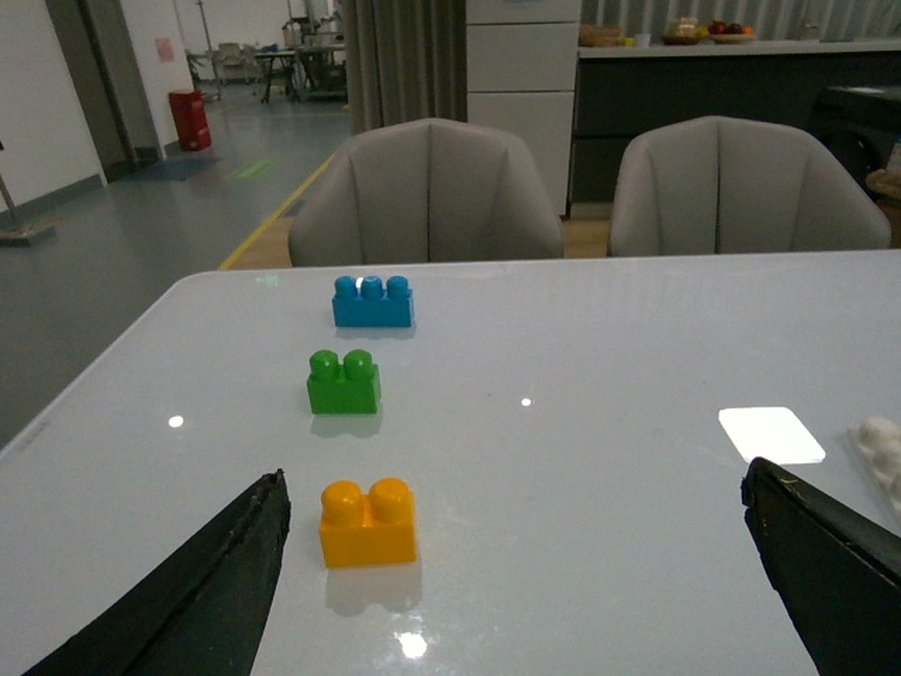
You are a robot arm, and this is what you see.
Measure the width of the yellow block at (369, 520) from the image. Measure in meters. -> My estimate is 0.06 metres.
